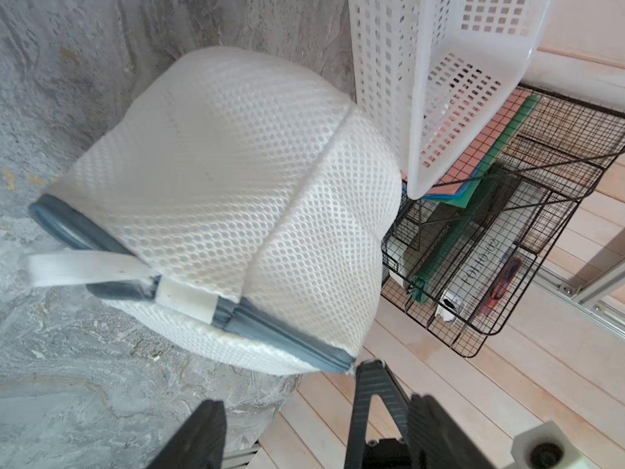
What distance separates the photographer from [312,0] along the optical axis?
0.247 metres

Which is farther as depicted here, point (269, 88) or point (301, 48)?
point (301, 48)

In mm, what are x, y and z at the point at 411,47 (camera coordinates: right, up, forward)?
(66, 117, 207)

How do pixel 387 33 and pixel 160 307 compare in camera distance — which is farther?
pixel 387 33

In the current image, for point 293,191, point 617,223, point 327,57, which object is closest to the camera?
point 293,191

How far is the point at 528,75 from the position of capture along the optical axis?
0.465 m

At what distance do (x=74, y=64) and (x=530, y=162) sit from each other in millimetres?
640

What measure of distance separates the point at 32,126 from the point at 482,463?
9.09 inches

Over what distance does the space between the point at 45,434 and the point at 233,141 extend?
30.5cm

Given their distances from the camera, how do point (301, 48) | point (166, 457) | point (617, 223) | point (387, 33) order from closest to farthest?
point (166, 457) → point (387, 33) → point (301, 48) → point (617, 223)

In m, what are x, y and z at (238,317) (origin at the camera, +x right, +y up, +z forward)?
(-0.031, -0.032, 0.132)

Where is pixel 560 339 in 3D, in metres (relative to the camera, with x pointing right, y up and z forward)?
(0.562, -0.223, 0.709)

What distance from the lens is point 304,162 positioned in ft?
0.524

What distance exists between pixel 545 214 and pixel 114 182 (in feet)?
2.242

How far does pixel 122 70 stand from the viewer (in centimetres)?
18.2

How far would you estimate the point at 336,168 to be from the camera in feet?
0.548

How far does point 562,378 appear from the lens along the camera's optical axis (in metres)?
0.682

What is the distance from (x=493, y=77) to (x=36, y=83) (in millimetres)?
446

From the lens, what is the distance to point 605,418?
25.20 inches

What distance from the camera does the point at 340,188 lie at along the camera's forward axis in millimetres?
169

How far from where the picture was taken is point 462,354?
0.684 meters

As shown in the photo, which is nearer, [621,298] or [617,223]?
[617,223]

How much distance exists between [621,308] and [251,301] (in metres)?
0.890
